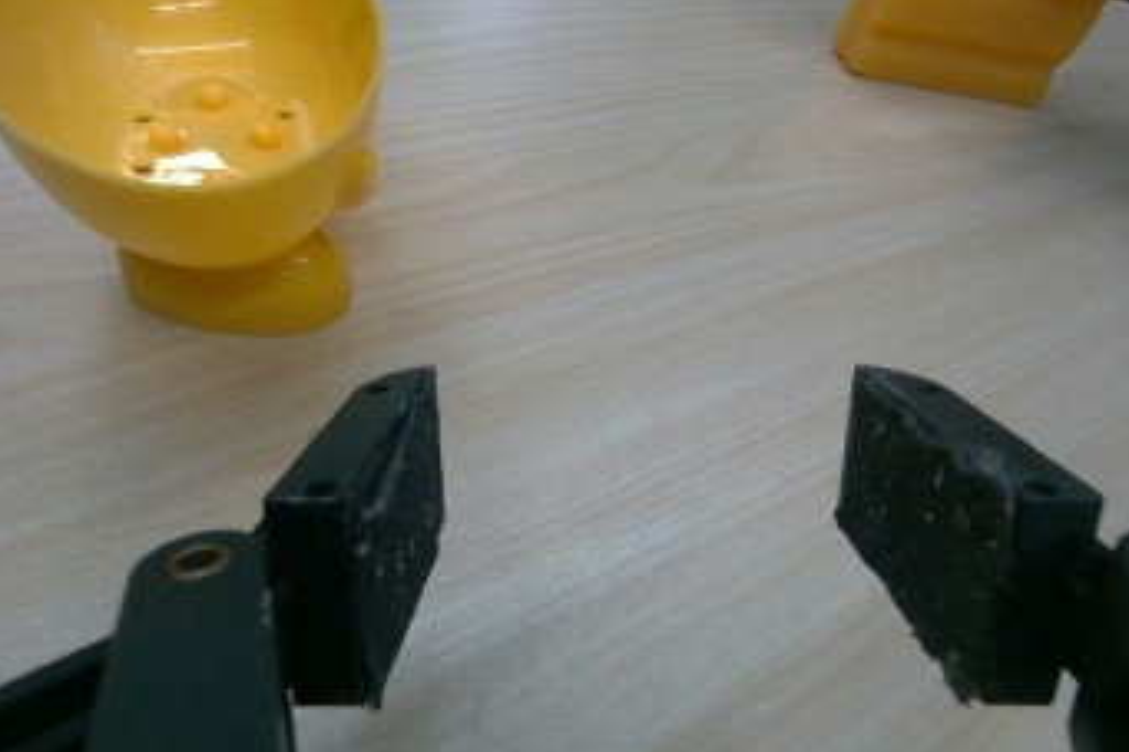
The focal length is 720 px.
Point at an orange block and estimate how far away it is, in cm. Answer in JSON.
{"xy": [968, 31], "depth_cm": 33.8}
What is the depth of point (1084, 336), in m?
0.243
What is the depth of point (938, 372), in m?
0.211
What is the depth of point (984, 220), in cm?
28.3
